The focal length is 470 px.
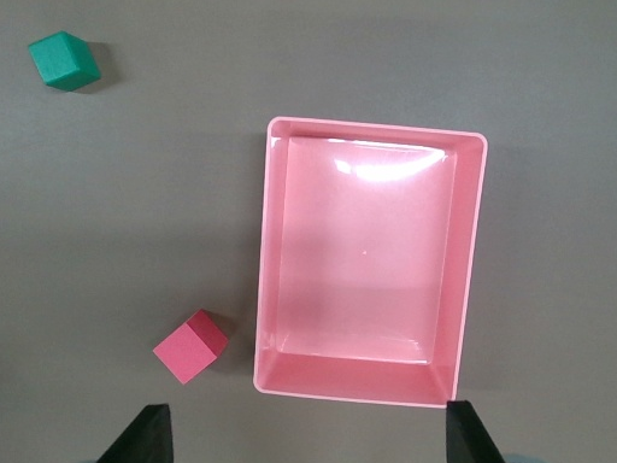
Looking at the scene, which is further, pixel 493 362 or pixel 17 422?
pixel 17 422

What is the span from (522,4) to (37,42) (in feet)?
1.914

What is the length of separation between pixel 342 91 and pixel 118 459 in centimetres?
53.7

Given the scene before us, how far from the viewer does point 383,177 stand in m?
0.600

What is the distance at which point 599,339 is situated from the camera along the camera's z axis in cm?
60.1

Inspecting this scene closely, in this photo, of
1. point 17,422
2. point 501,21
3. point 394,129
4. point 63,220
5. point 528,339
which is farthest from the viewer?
point 17,422

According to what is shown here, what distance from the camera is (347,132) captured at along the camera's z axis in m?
0.548

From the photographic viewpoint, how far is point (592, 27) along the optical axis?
0.549m

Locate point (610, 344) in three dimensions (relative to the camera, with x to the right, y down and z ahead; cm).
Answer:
(41.0, 15.3, 60.0)

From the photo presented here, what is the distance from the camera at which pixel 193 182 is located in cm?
62.7

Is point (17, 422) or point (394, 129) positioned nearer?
point (394, 129)

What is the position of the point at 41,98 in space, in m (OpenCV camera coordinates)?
(-0.347, -0.173, 0.631)

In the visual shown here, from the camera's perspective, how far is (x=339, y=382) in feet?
1.893

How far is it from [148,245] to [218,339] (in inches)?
6.24

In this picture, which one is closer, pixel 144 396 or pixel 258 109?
pixel 258 109

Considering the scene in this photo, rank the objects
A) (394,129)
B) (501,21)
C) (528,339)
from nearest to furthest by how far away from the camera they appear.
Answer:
(394,129) < (501,21) < (528,339)

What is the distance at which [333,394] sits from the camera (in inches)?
21.65

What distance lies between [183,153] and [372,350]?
0.365 metres

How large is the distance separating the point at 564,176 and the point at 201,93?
47.8 centimetres

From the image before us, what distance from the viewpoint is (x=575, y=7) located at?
0.549m

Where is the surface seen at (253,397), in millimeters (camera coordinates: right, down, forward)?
(-77, 235, 661)

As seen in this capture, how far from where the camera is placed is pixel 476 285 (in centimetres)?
60.7

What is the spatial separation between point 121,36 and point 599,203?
64.9 cm
